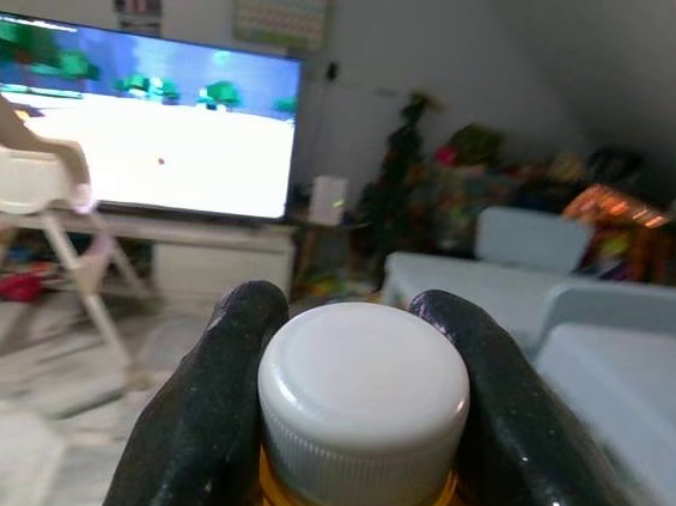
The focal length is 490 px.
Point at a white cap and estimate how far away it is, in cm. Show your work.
Position in the image: (364, 388)
Endpoints: (259, 379), (457, 445)
Apparent span = sqrt((457 - 259)^2 + (445 - 379)^2) = 209 px
Physical span ≈ 2.6 cm
Depth = focal length * physical span / apparent span = 490 * 2.6 / 209 = 6.1 cm
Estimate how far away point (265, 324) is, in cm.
7.7
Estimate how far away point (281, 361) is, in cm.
6.5
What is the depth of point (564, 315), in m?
0.96
